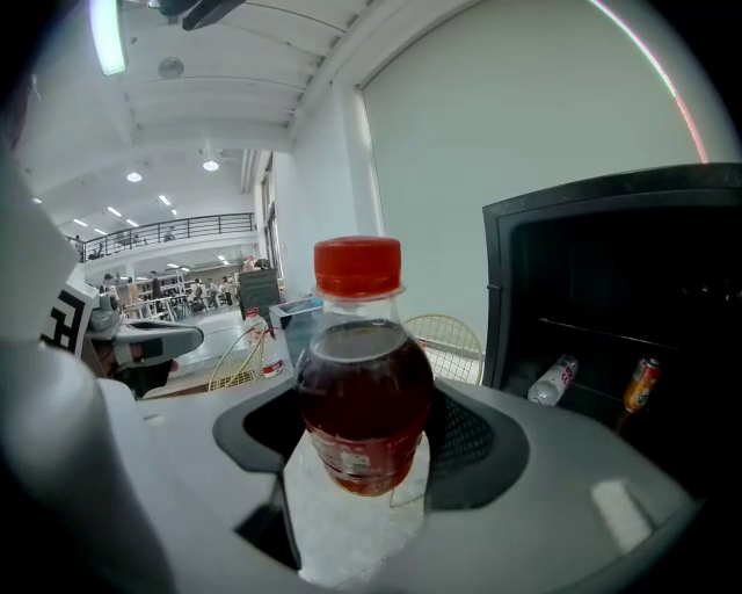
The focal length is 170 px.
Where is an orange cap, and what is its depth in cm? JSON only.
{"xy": [359, 267], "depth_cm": 6.9}
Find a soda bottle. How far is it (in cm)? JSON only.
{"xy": [364, 376], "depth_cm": 7.3}
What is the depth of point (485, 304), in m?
0.755
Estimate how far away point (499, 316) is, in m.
0.226
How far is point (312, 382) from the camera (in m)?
0.078
